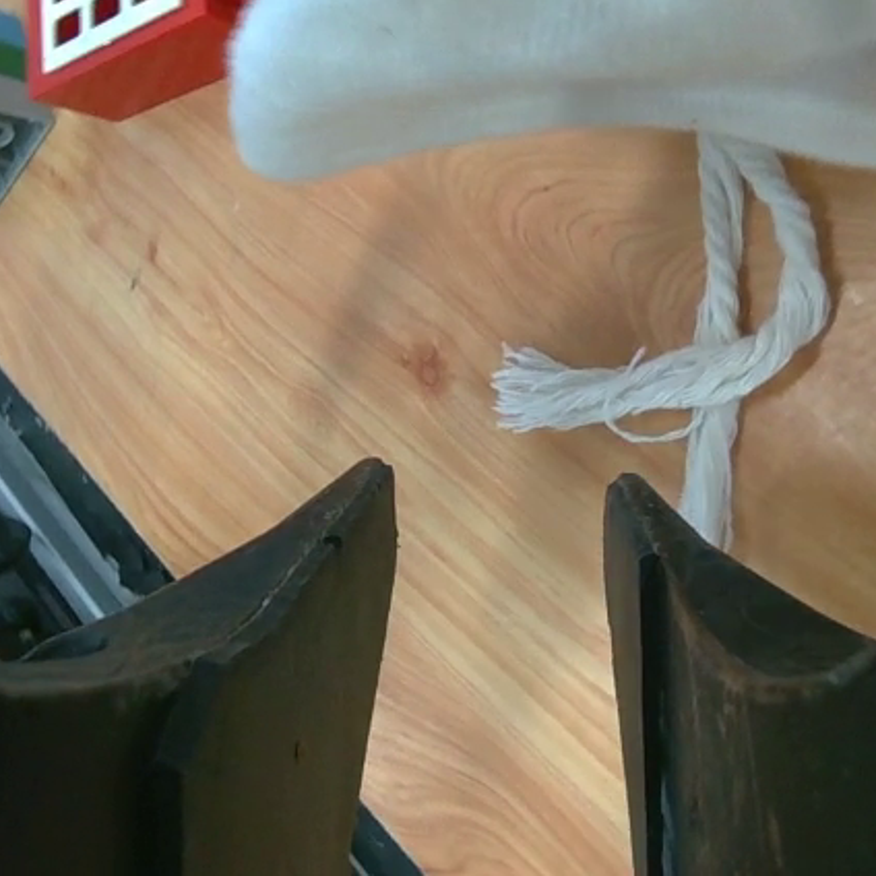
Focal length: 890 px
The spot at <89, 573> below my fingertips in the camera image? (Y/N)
Y
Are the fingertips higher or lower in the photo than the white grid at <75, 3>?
lower
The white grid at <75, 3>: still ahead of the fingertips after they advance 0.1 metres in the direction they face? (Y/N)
Y
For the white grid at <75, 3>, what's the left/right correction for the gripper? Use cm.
13.7 centimetres to the left
